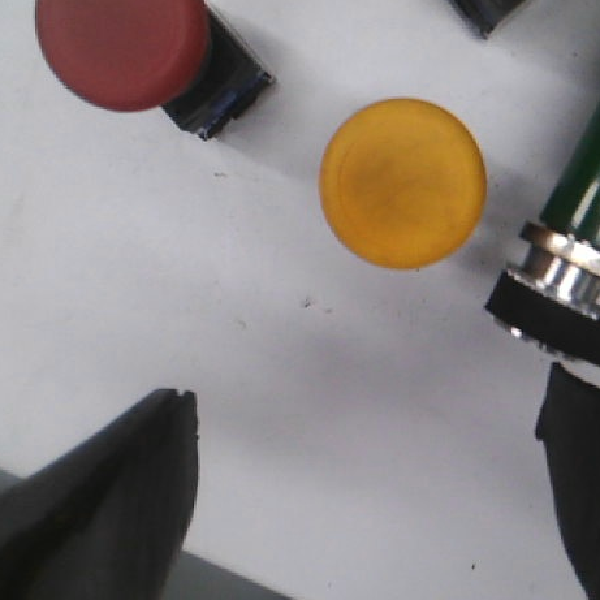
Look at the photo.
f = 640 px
(1) To crop the red button at (128, 52) out of this picture while leaving the yellow button at (402, 169) in, which edge, right or left, should the crop come from?
A. right B. left
Solution: B
(2) From the camera's angle, does the yellow button at (402, 169) head right if it's pushed at the red button at (128, 52)?
A. no B. yes
Solution: A
